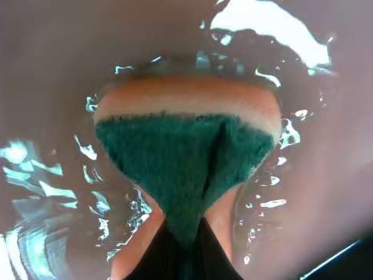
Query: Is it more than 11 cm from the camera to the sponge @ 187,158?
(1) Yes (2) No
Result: 2
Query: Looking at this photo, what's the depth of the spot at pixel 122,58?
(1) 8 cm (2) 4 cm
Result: 1
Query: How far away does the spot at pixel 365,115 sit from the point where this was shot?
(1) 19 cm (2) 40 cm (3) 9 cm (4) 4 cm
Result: 3
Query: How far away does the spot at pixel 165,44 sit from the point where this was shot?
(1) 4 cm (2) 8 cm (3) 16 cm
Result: 2
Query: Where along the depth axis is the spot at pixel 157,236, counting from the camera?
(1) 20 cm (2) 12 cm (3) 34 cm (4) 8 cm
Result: 4
